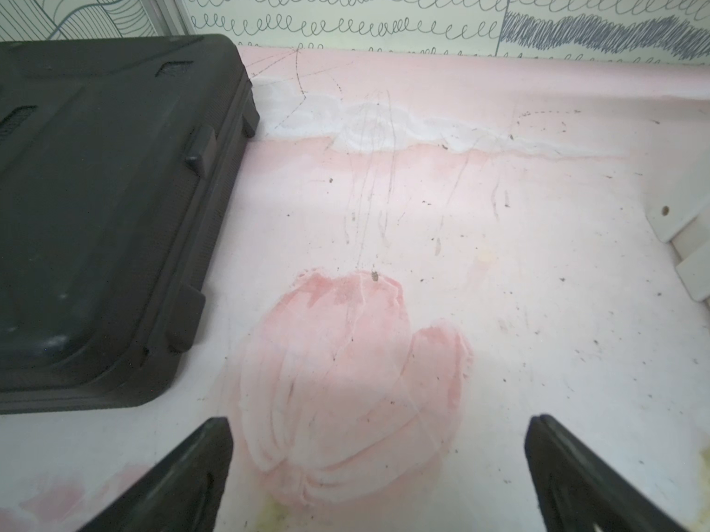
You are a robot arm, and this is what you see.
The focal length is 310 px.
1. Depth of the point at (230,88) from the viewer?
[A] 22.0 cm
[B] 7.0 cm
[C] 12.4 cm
[A]
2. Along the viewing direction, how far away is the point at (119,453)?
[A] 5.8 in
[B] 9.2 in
[A]
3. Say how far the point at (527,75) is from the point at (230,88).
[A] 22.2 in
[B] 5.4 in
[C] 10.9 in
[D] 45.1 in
[C]
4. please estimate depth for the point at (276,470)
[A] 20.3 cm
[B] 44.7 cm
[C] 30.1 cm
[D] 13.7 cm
[D]
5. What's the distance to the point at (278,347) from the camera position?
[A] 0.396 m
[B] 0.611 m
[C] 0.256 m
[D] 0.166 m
[D]
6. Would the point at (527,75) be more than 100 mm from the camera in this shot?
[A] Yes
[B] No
[A]
